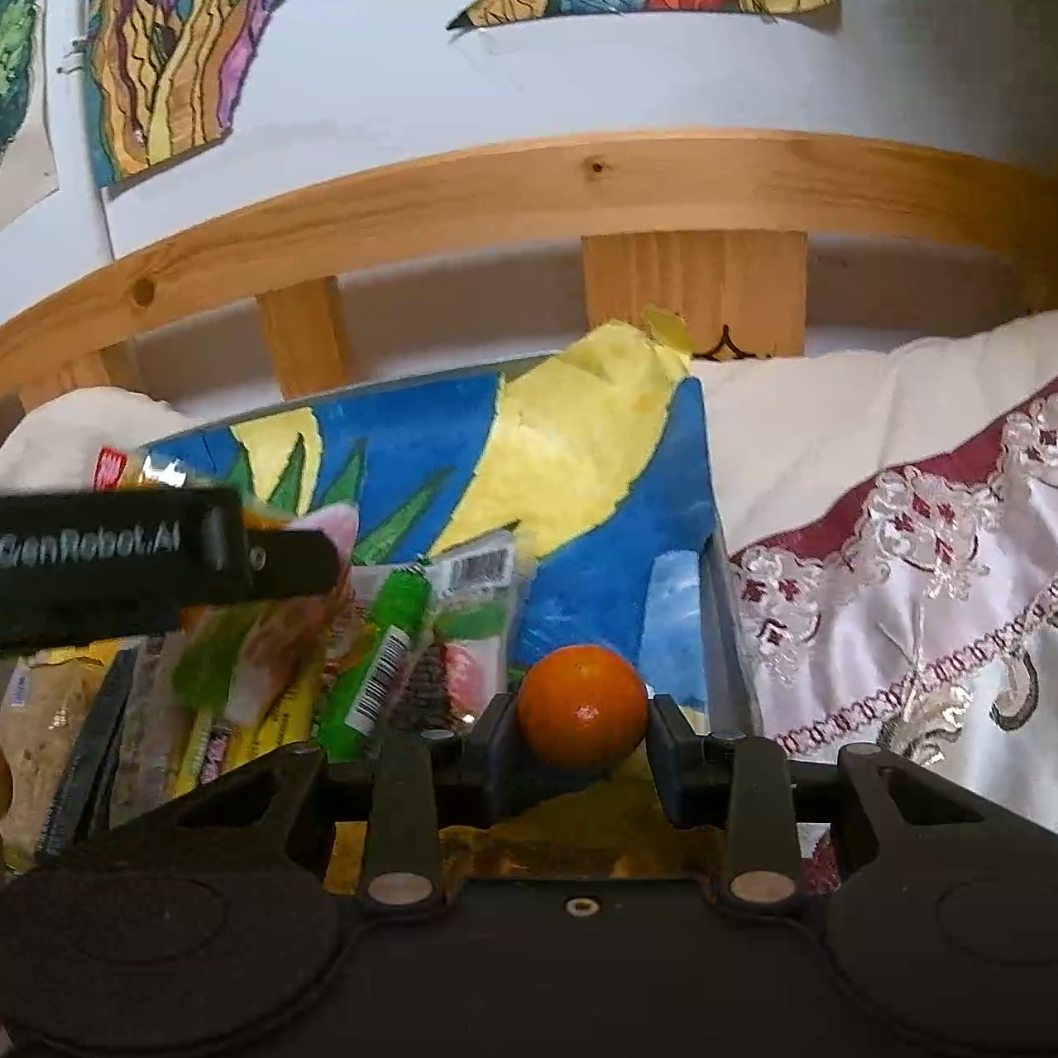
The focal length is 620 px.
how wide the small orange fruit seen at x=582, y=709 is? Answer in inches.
Approximately 1.1 inches.
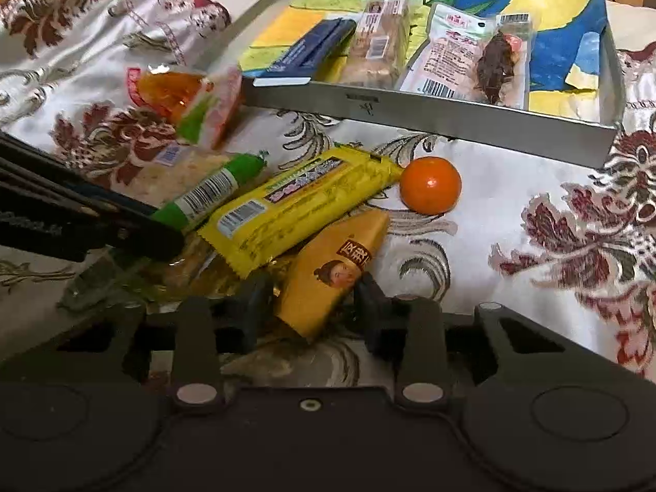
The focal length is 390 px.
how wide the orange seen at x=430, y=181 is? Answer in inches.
Approximately 1.3 inches.
